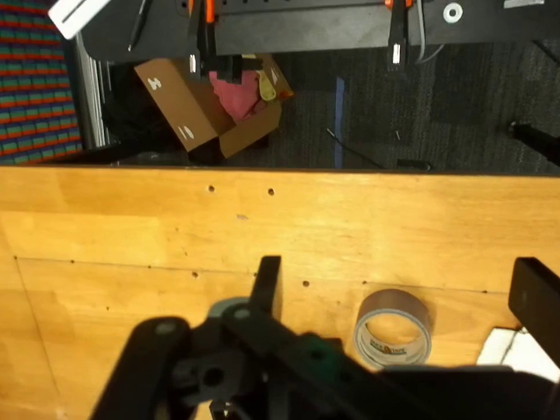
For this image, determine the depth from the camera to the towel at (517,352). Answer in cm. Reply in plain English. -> Looks like 49.5 cm.
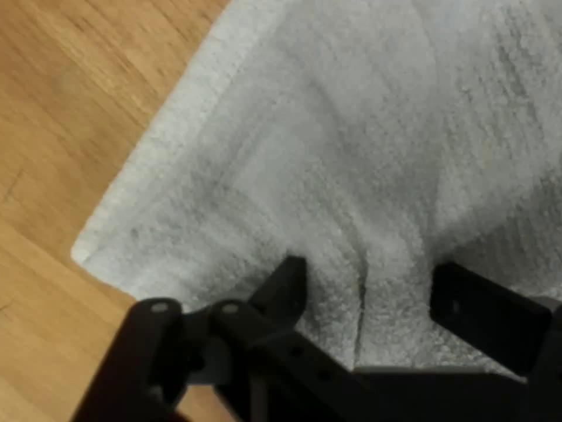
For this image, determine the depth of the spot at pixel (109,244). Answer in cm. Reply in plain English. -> Looks like 16.1 cm.
